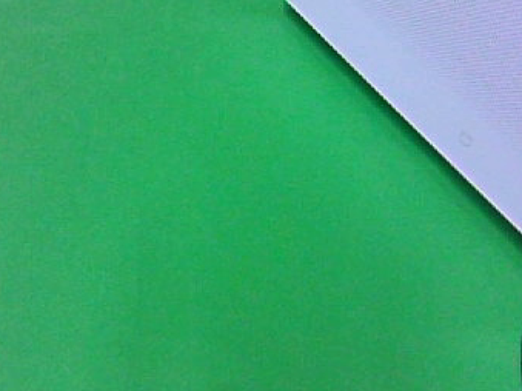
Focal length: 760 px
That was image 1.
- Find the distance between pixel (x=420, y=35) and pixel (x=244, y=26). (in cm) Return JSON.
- {"answer_cm": 14.6}
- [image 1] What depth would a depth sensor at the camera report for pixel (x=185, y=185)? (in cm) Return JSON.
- {"answer_cm": 44.0}
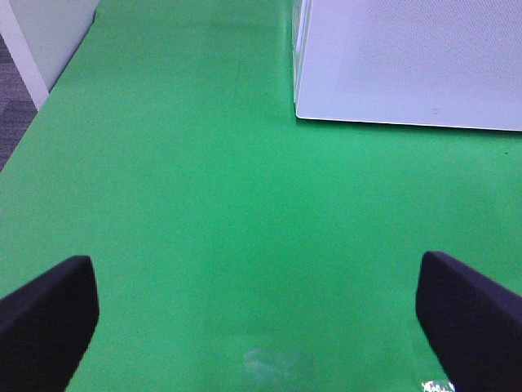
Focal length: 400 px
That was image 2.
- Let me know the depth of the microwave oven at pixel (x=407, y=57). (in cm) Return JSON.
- {"answer_cm": 44.7}
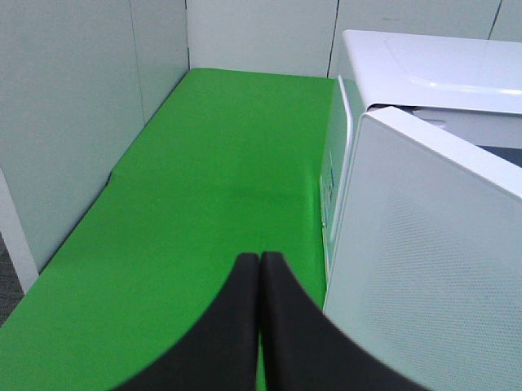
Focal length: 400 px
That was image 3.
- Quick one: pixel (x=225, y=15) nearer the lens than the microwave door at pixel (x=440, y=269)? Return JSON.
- {"answer": false}
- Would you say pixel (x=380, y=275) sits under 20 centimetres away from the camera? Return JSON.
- {"answer": false}
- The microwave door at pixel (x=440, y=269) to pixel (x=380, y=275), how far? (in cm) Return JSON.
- {"answer_cm": 6.7}
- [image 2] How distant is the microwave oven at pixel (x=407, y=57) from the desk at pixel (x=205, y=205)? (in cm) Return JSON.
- {"answer_cm": 27.7}
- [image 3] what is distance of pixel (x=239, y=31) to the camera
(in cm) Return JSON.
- {"answer_cm": 103.1}
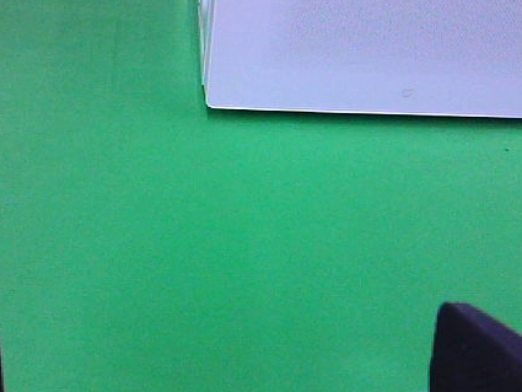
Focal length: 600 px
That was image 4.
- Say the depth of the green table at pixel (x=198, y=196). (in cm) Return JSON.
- {"answer_cm": 48.9}
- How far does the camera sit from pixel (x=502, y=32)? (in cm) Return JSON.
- {"answer_cm": 50.8}
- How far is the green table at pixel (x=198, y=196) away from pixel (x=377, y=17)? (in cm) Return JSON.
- {"answer_cm": 19.9}
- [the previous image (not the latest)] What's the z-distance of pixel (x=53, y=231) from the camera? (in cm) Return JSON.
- {"answer_cm": 52.5}
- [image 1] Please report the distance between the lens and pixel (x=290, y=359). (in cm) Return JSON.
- {"answer_cm": 38.1}
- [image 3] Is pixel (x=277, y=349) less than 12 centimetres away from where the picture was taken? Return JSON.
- {"answer": true}
